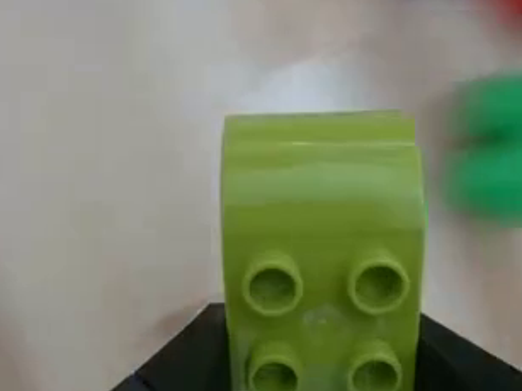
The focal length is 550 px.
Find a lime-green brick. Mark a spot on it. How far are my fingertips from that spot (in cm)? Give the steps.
Where the fingertips would meet: pixel (318, 331), depth: about 10.9 cm
Lime-green brick: pixel (323, 220), depth: about 8.0 cm
Ahead = object depth - fingertip depth = 8.0 - 10.9 = -2.9 cm
Right of the fingertips: about -0.2 cm
Down from the fingertips: about -2.1 cm
Total distance = sqrt(ahead^2 + right^2 + down^2) = sqrt((-2.9)^2 + (-0.2)^2 + (-2.1)^2) = 3.6 cm
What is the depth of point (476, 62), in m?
0.254
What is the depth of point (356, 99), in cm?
24.4
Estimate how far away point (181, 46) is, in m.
0.233
